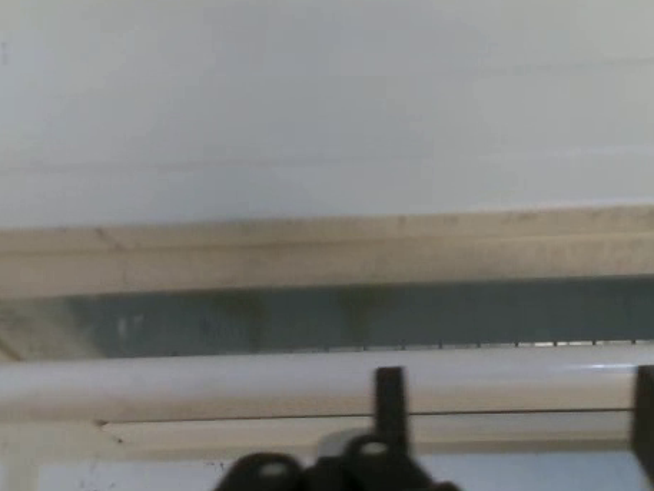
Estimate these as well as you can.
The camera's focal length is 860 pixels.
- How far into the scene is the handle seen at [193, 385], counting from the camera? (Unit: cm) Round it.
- 28 cm or so.
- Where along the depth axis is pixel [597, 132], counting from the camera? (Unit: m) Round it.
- I'd say 0.28 m.
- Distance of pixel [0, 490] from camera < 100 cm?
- yep
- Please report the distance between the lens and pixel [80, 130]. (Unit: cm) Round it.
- 31 cm or so.
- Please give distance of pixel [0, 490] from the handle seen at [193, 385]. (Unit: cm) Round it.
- Approximately 30 cm.
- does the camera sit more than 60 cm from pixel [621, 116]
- nope
